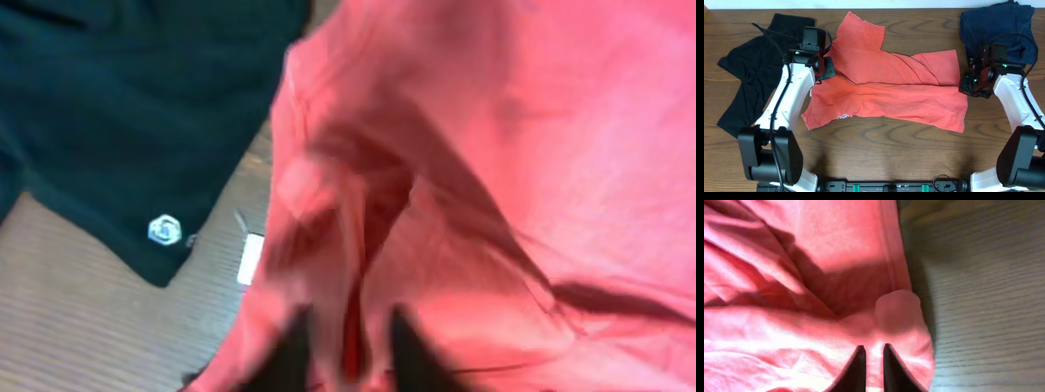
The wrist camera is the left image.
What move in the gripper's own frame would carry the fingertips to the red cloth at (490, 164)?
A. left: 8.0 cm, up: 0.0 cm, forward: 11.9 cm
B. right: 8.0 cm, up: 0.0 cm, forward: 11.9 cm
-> B. right: 8.0 cm, up: 0.0 cm, forward: 11.9 cm
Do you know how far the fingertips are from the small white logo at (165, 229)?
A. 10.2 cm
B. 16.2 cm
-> B. 16.2 cm
